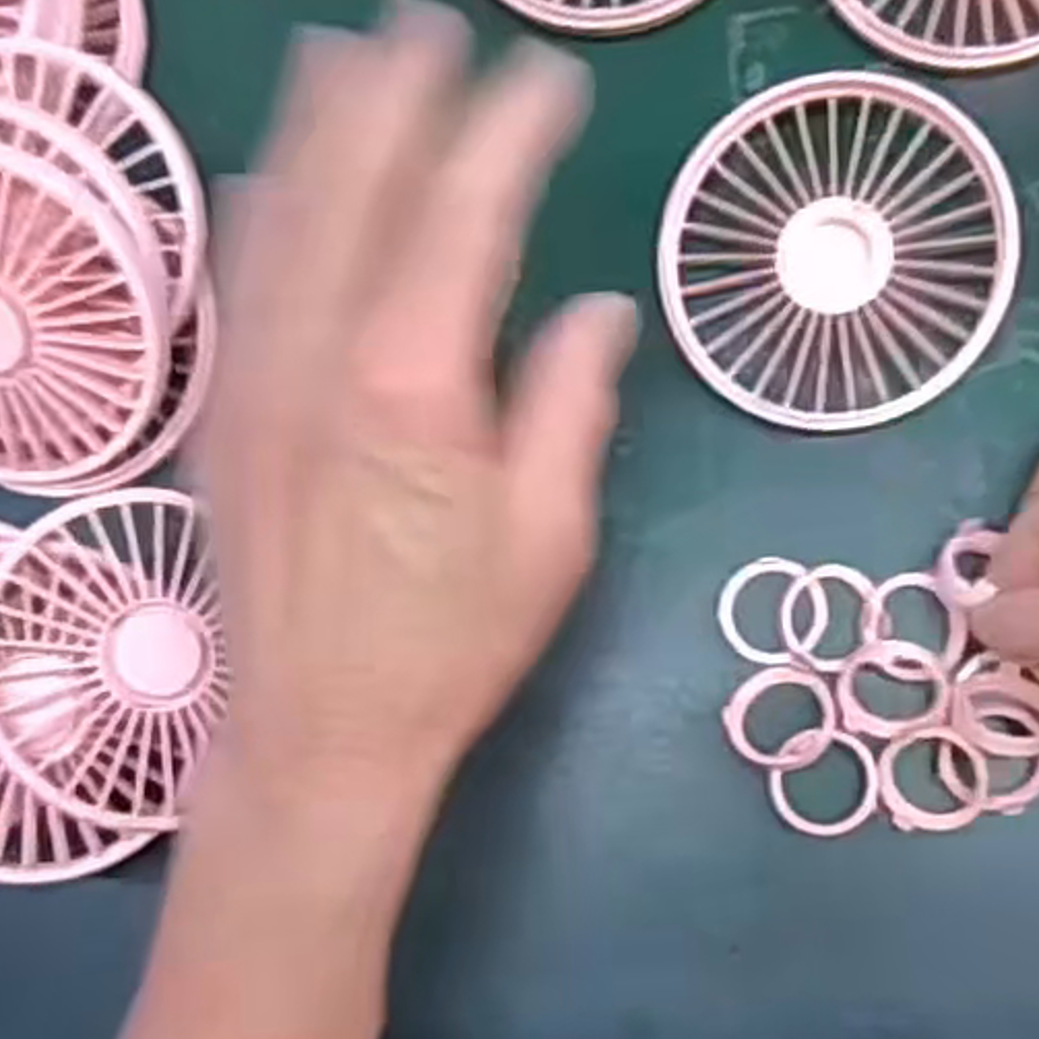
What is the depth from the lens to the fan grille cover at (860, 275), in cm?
35.7
